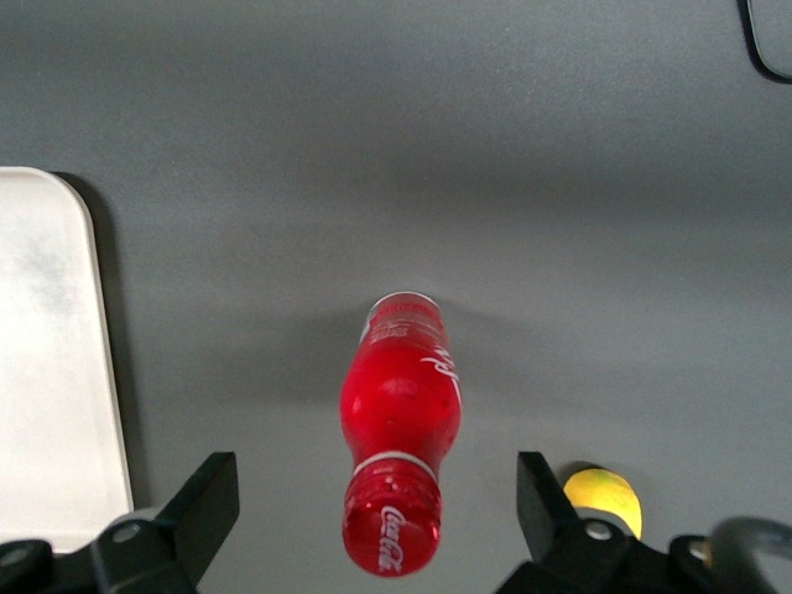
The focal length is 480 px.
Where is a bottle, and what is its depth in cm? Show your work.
Position in the image: (400, 392)
Opposite edges: (344, 434), (456, 434)
Apparent size = 456 - 344 = 112 px
Physical size ~ 4.2 cm
Depth = focal length * physical size / apparent size = 480 * 4.2 / 112 = 18.0 cm
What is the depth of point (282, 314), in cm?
30.5
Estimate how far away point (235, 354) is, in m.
0.31
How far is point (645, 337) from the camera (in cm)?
30.2
